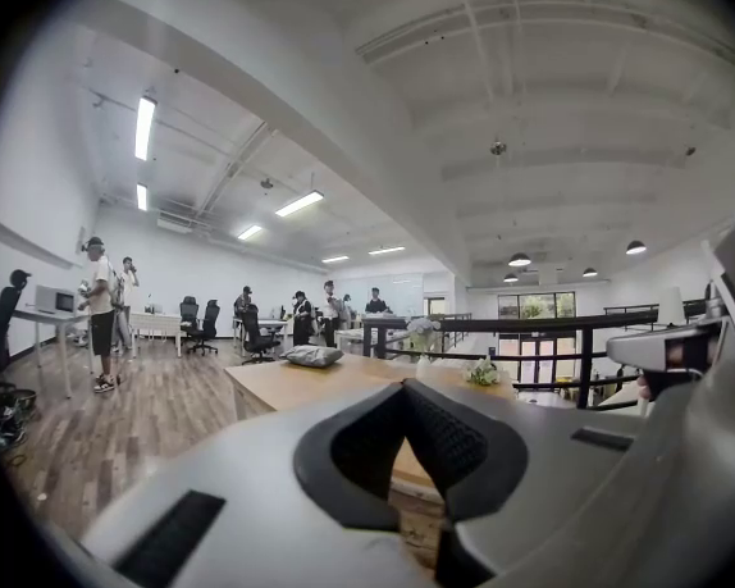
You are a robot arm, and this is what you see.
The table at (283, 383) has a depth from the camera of 0.74 m.
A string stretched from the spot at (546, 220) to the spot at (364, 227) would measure 4.89 m.
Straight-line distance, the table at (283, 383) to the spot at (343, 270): 5.62 m.
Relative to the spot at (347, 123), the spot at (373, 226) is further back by 4.13 m.
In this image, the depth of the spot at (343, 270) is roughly 6.23 m.
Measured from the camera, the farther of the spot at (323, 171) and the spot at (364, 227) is the spot at (364, 227).
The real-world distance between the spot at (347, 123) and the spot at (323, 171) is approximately 2.28 m.
